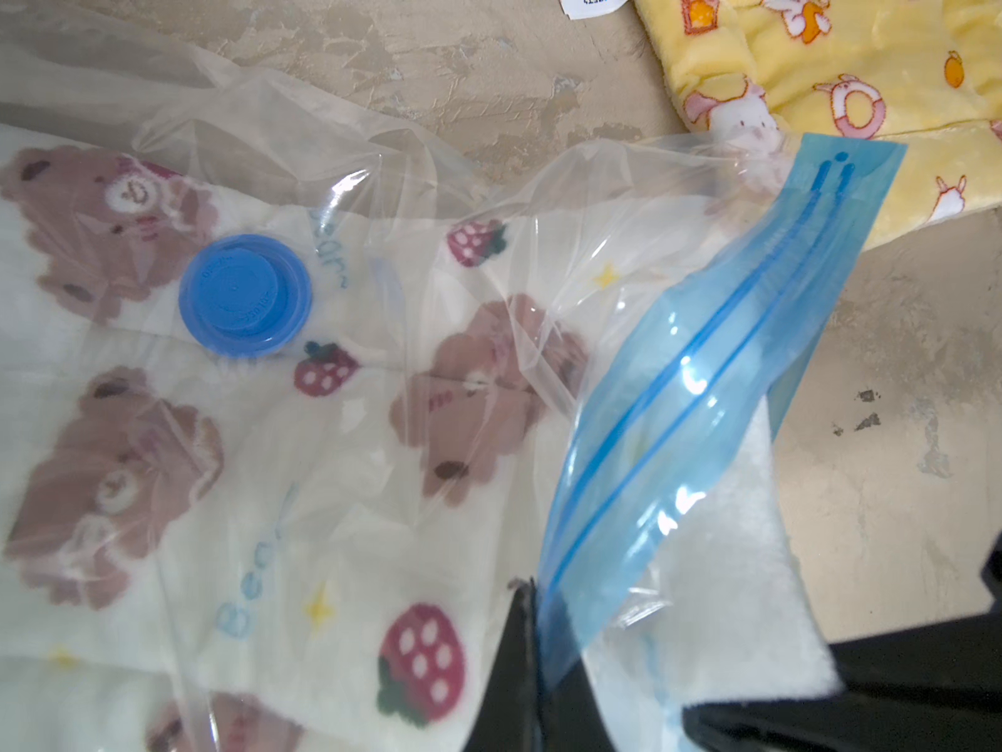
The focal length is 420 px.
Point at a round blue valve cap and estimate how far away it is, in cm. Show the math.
Position in the image: (243, 288)
Endpoints: (245, 234), (245, 357)
Apparent span = 357 - 234 = 123 px
Physical span ≈ 5.9 cm
Depth = focal length × physical span / apparent span = 420 × 5.9 / 123 = 20.1 cm
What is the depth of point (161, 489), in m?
0.176
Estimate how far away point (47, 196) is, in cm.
18.9
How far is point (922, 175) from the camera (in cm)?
28.8
